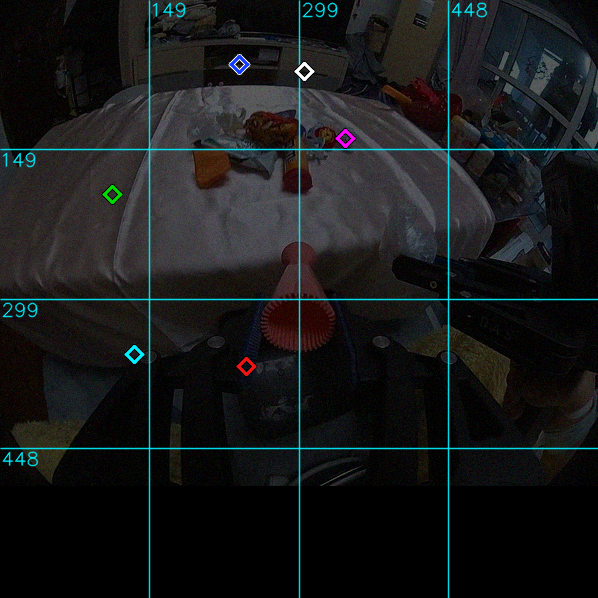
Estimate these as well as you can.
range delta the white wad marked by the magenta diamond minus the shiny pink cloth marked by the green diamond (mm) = 125
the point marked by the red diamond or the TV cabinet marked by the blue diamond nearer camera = point marked by the red diamond
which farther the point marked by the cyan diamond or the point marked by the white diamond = point marked by the white diamond
